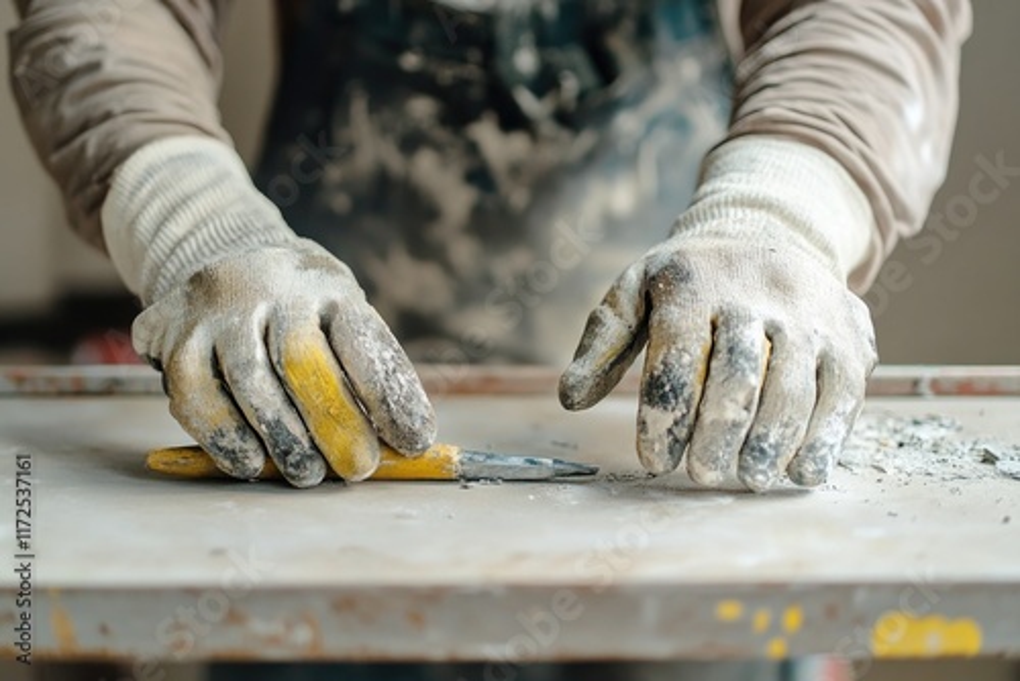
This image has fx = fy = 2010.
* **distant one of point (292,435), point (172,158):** Point (172,158).
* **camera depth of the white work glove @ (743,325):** 42.1 inches.
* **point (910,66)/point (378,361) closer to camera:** Point (378,361).
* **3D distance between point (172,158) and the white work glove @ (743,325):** 16.4 inches.
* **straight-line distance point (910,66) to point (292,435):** 20.9 inches.
